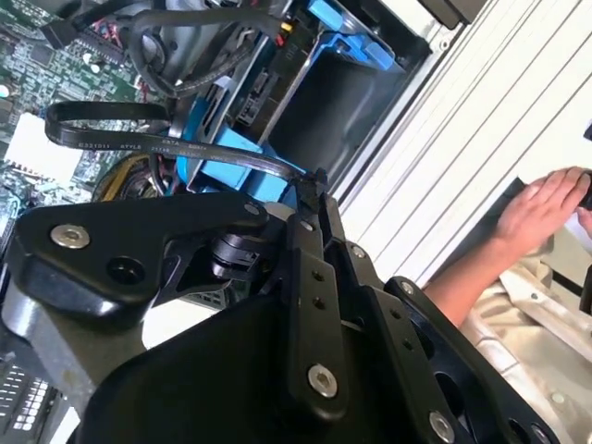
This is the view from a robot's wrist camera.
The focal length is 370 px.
The surface at column 326, row 196 lies at roughly 153 millimeters from the camera.
The surface at column 113, row 57 appears at a camera distance of 266 millimeters.
Of the surface at column 383, row 218 and the surface at column 49, row 286, the camera is closer to the surface at column 49, row 286.
Of the surface at column 399, row 180 and the surface at column 231, row 148, the more distant from the viewpoint is the surface at column 399, row 180.
The distance of the surface at column 399, row 180 from the surface at column 49, row 286 is about 380 millimeters.
